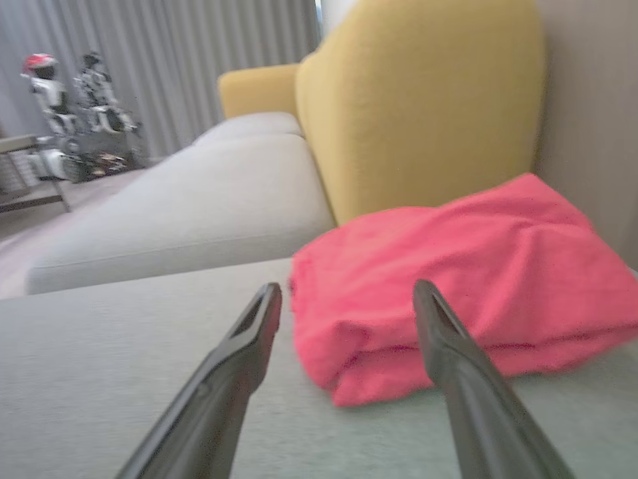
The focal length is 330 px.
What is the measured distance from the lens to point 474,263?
20.5cm

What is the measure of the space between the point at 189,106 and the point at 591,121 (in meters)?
3.679

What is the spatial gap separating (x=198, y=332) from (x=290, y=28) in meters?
3.705

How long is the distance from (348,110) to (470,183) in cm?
21.7

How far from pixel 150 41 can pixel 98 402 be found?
3.837m

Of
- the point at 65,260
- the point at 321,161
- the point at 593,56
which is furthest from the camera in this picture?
the point at 321,161

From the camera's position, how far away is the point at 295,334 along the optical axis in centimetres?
21.5

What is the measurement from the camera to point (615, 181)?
38.7cm

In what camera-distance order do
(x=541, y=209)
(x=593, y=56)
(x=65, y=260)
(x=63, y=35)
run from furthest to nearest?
(x=63, y=35) > (x=65, y=260) > (x=593, y=56) > (x=541, y=209)

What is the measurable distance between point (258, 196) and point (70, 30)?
365.8 cm

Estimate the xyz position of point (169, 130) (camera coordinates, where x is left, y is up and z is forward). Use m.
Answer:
(1.519, 1.112, 3.540)

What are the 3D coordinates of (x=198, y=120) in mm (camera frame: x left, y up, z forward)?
(1231, 1211, 3545)

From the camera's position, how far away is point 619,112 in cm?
37.2

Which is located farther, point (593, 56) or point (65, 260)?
point (65, 260)

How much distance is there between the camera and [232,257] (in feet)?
1.853

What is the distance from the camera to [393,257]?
23.0cm

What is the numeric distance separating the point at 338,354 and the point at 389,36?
1.339 feet

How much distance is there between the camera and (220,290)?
1.110ft

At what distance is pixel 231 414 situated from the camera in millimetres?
69

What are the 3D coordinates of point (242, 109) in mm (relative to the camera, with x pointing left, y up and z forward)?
(616, 1047, 2784)

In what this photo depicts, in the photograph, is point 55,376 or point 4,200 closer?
point 55,376

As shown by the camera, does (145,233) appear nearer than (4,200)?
Yes

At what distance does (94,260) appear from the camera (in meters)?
0.568
